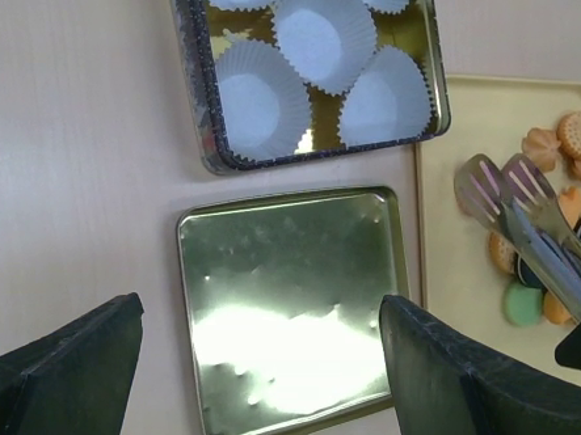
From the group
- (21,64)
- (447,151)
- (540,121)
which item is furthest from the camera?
(540,121)

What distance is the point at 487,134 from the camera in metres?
0.450

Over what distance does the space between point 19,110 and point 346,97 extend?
0.681ft

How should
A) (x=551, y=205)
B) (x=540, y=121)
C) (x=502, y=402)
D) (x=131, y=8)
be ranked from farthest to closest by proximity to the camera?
1. (x=540, y=121)
2. (x=551, y=205)
3. (x=131, y=8)
4. (x=502, y=402)

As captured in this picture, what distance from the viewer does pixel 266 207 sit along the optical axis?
1.201ft

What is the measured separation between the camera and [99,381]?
11.3 centimetres

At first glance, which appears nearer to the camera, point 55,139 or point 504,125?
point 55,139

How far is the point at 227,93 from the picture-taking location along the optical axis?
0.335m

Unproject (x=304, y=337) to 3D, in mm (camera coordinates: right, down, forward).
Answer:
(11, 89, 377)

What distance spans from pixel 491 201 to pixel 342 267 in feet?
0.426

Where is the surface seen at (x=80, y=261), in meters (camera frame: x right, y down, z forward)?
(-0.131, 0.027, 0.315)

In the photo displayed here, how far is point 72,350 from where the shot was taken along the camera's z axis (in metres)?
0.100

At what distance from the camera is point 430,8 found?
0.376 metres

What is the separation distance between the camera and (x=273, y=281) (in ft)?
1.206

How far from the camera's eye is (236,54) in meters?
0.331

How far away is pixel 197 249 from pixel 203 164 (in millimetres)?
57

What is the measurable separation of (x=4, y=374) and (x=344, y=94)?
305mm

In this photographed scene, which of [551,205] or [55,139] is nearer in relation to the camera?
[55,139]

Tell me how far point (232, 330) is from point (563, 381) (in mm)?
288

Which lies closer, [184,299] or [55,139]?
[55,139]

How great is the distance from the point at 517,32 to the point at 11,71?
1.341 feet

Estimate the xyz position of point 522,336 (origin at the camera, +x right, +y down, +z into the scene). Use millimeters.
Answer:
(213, 109, 467)

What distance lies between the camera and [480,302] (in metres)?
0.446
